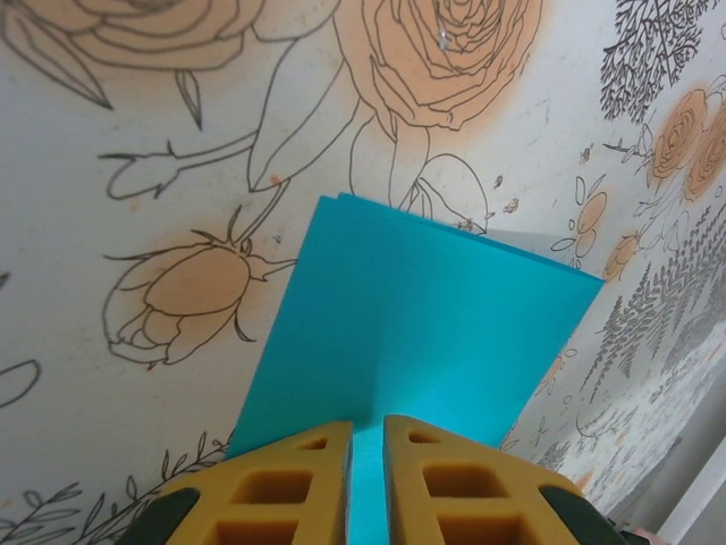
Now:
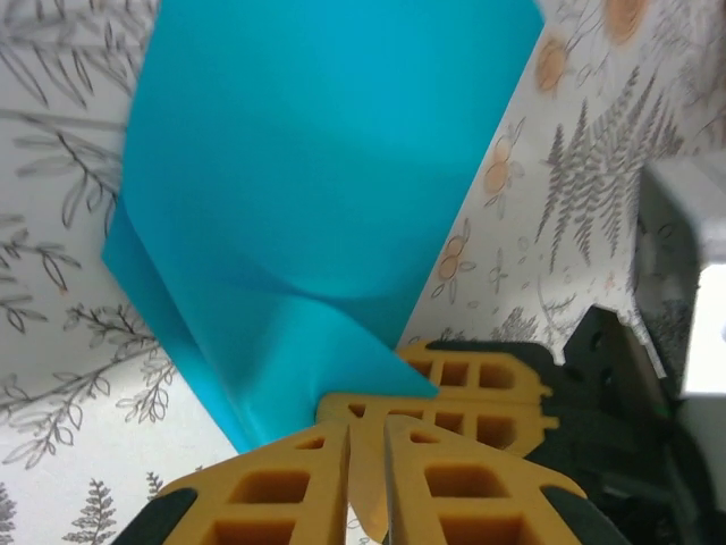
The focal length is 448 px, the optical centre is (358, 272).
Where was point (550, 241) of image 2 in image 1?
[594, 382]
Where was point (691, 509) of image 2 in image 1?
out of view
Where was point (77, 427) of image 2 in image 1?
out of view
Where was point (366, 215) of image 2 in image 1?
hidden
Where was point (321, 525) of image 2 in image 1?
on the gripper
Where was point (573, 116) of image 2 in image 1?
[636, 280]
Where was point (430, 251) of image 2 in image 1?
hidden
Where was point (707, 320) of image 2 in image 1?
out of view
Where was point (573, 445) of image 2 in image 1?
out of view
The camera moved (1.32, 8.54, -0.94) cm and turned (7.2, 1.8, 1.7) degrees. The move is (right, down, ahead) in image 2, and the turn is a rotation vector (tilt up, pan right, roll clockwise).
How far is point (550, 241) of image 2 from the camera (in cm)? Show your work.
Match in image 1: (594, 382)
Lens distortion: small
Corrected for the turn = (594, 382) rotated by (-7.2, -1.8, -1.7) degrees = (589, 434)
Disparity in y = 434 - 241 = 193 px
Pixels from centre = 434 - 272 = 162 px
Depth = (focal length × move down - pixels from centre × move ahead) / disparity = (448 × 8.54 - 162 × (-0.94)) / 193 = (3825.92 - (-152.28)) / 193 = 3978.2 / 193 = 20.6 cm
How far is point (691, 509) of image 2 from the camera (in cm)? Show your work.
Match in image 1: out of view, so can't triangulate
Depth by eye ≈ 10.2 cm
